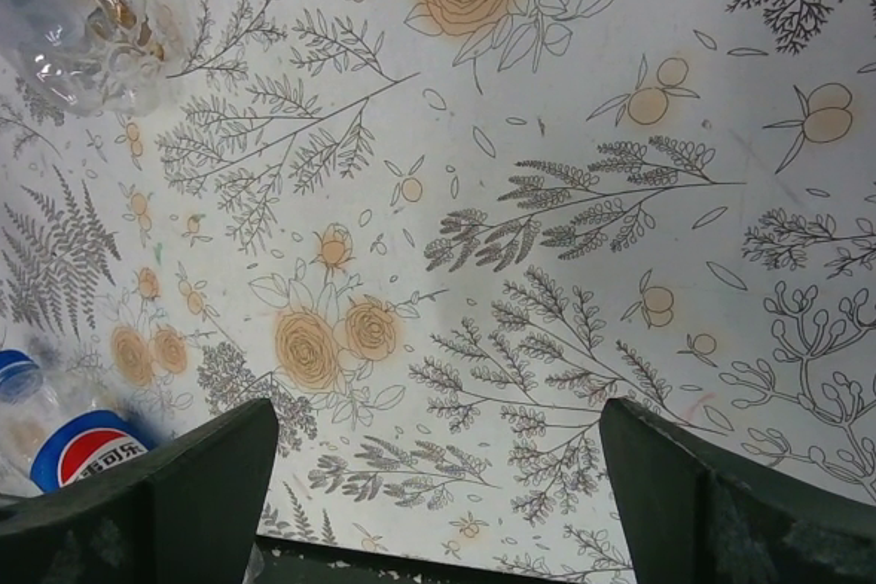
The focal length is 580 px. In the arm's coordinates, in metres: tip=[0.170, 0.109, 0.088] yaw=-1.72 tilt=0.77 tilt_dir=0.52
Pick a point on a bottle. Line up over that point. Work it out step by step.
Bottle: pixel (37, 415)
Spot straight below the gripper: (548, 338)
Offset right in the image ~ -0.351 m
Offset up in the image ~ -0.098 m
Image right, in the arm's axes = (cos(yaw), sin(yaw)) = (cos(-1.72), sin(-1.72)) = (-0.149, -0.989)
Image up, in the arm's axes = (-sin(yaw), cos(yaw)) = (0.989, -0.149)
Move = offset right * image right + offset up * image up = -0.351 * (-0.149, -0.989) + (-0.098) * (0.989, -0.149) = (-0.045, 0.362) m
New position = tip + move = (0.170, 0.109) + (-0.045, 0.362) = (0.125, 0.471) m
Distance to move = sqrt((-0.045)**2 + 0.362**2) = 0.365 m
Lined up before the move (within 0.02 m)? 0.365 >= 0.02, so no
